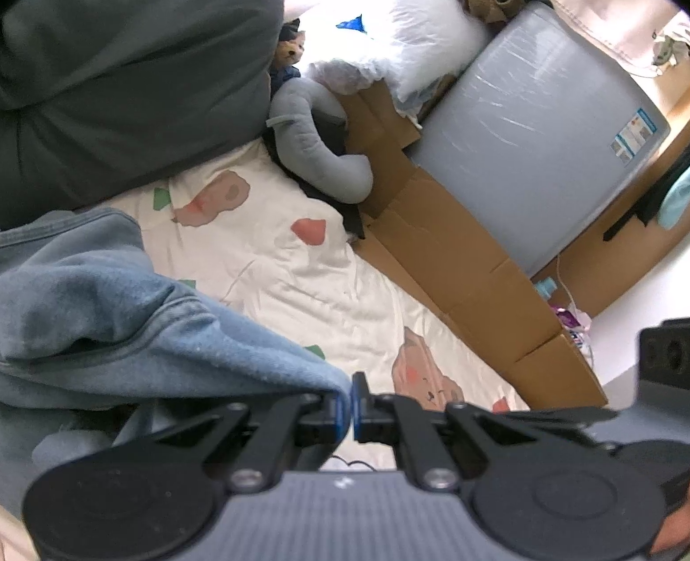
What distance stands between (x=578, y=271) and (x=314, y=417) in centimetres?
105.0

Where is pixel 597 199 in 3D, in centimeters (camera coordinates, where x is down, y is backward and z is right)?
(-19.6, -56.5, 58.2)

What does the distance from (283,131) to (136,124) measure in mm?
290

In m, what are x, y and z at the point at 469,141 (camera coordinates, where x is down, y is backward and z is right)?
(-0.336, -0.685, 0.295)

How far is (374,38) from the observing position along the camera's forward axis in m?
0.66

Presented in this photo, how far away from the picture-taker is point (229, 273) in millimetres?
486

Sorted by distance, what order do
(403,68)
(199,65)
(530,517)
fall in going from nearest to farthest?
(530,517) → (199,65) → (403,68)

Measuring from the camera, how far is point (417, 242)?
0.81 metres

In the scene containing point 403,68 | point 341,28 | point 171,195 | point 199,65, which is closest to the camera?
point 199,65

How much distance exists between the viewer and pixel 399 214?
0.82 metres

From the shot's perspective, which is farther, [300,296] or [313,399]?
[300,296]

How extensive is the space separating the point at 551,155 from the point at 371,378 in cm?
62.2

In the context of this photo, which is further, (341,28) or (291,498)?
(341,28)

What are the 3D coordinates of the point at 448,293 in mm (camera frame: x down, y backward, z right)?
(31, -794, 262)

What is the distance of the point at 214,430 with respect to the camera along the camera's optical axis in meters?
0.07

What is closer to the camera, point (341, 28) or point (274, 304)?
point (274, 304)

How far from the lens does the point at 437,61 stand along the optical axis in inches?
23.31

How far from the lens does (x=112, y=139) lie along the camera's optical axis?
14.55 inches

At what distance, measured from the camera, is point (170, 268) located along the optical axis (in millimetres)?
429

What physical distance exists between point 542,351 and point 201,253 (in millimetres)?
747

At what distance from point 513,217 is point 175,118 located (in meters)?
0.73

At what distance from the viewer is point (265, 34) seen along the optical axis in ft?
1.51

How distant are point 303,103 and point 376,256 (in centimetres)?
40.6
